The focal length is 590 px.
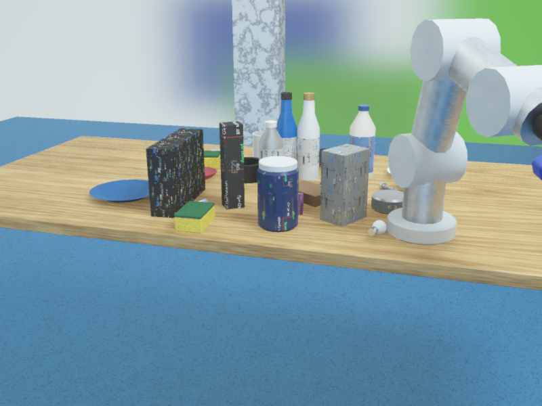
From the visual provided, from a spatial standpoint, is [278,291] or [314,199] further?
[278,291]

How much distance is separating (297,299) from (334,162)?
160.5cm

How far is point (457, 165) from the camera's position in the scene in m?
1.17

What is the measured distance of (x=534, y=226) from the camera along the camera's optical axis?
4.216 ft

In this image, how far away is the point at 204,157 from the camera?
5.636ft

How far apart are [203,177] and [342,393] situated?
1.04 meters

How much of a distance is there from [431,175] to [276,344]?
1435 millimetres

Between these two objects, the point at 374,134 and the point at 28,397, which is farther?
the point at 28,397

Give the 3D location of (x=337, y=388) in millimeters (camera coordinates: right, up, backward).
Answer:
(238, -668, -2141)

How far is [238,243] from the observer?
3.966 ft

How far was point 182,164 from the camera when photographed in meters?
1.36

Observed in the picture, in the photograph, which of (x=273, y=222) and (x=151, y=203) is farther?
(x=151, y=203)

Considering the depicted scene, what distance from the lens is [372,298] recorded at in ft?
9.12

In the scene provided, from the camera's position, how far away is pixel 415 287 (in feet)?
9.45

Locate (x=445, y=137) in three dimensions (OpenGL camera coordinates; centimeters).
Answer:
(33.2, 12.6, -113.1)

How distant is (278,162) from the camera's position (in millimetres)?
1232

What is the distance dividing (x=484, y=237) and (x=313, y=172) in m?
0.53
